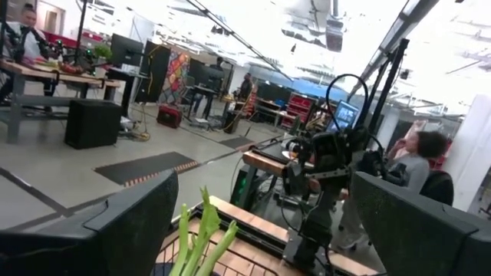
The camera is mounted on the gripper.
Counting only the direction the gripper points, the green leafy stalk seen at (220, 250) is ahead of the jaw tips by 29.4 centimetres.
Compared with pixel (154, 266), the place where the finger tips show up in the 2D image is higher.
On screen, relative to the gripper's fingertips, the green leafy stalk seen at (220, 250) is lower.
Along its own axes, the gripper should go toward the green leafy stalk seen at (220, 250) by 6.4 centimetres left and 32.1 centimetres down.
